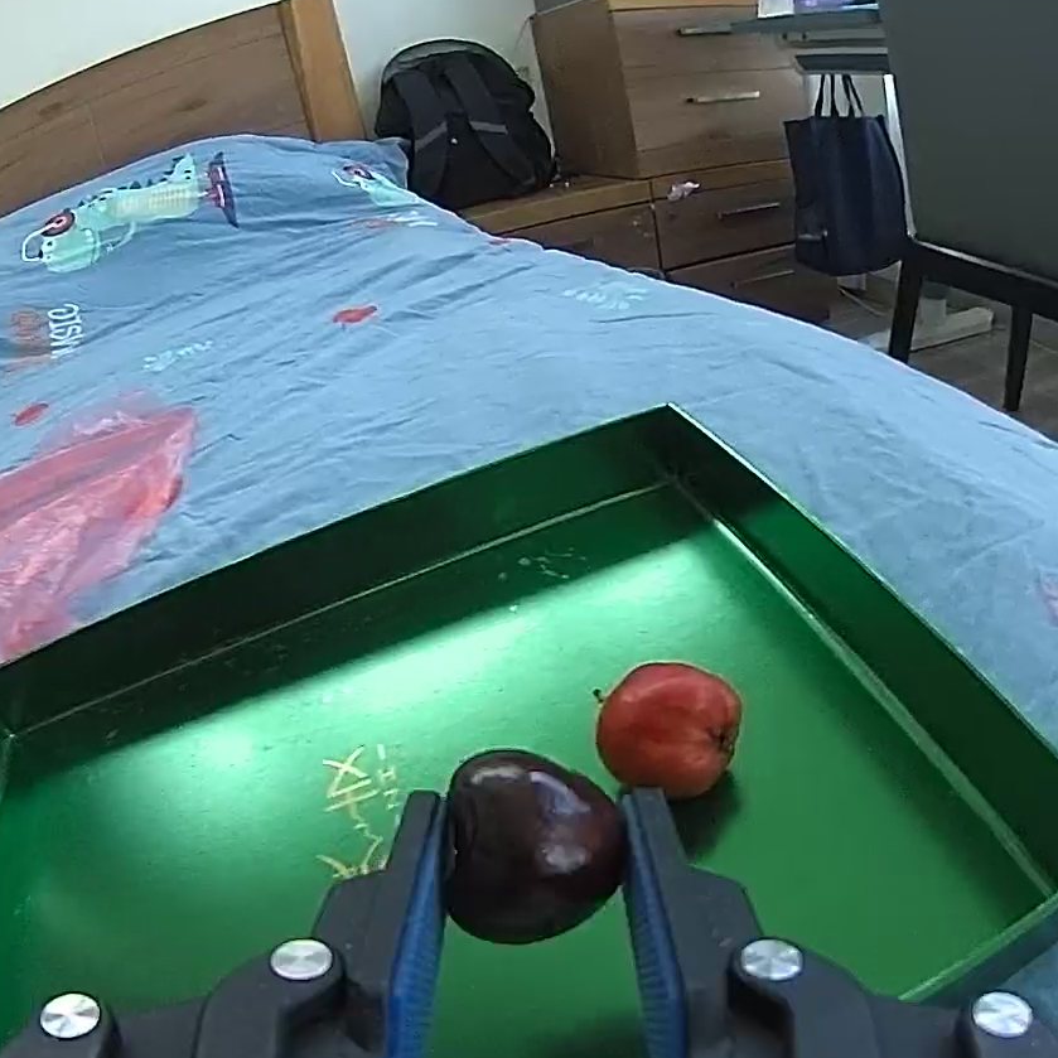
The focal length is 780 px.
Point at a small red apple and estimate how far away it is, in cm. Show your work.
Pixel: (670, 728)
Edges: (598, 710), (736, 747)
Size in the image = √((736 - 598)² + (747 - 710)²) = 143 px
Physical size ≈ 3.4 cm
Distance = focal length · physical size / size in the image = 780 · 3.4 / 143 = 18.5 cm
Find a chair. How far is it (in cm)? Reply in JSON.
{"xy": [1048, 82], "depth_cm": 54.7}
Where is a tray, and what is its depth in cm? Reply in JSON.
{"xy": [821, 549], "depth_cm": 20.9}
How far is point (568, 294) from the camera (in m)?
0.557
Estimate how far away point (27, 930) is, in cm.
19.0
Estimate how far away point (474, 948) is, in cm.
16.7
